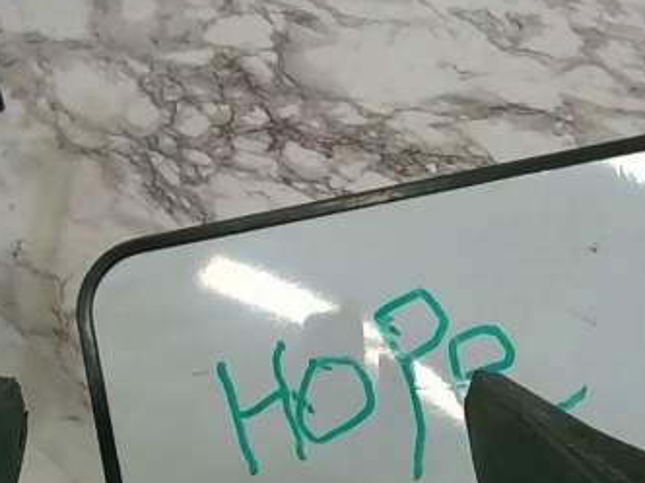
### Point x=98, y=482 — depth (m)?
Approximately 0.400 m.

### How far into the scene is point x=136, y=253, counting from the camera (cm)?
26.6 cm from the camera.

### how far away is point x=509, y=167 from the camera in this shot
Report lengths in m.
The depth is 0.271 m.

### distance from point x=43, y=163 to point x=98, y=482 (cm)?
It's about 24.9 cm.

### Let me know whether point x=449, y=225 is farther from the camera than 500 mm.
no

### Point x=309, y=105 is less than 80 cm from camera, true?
yes

